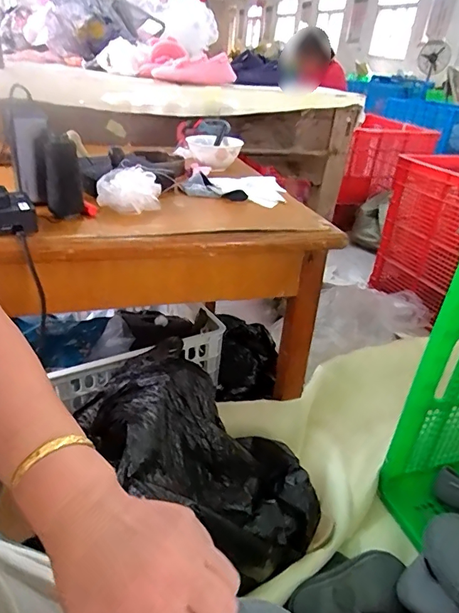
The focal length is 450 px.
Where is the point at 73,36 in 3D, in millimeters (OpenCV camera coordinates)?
(-535, -923, 1548)

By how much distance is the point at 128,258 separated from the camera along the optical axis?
24.61 inches

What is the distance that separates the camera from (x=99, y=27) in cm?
152.1

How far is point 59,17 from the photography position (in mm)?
1541

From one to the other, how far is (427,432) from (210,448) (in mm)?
474

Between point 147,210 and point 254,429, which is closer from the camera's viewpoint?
point 147,210

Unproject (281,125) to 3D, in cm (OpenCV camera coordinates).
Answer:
(15.4, -53.7, 134.3)

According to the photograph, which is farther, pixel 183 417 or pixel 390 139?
pixel 390 139

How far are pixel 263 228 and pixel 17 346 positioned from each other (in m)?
0.413

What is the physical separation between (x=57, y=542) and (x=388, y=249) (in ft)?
5.418

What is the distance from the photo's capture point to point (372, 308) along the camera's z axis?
145.1cm

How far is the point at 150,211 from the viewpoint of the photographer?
69.9cm

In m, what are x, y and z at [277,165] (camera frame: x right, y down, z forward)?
(0.147, -0.430, 1.382)

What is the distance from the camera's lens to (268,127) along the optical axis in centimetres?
136.4

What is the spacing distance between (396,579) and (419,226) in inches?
45.98

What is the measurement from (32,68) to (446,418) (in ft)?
5.464

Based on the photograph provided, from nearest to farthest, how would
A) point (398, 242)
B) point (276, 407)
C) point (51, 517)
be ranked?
point (51, 517)
point (276, 407)
point (398, 242)

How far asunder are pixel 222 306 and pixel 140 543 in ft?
4.631

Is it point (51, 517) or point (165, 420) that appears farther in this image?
point (165, 420)

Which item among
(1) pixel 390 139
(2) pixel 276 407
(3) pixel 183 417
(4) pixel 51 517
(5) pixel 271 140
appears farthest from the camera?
(1) pixel 390 139

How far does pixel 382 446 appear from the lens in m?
1.104

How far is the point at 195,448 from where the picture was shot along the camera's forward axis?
659mm

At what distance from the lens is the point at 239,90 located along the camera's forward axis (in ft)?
4.257
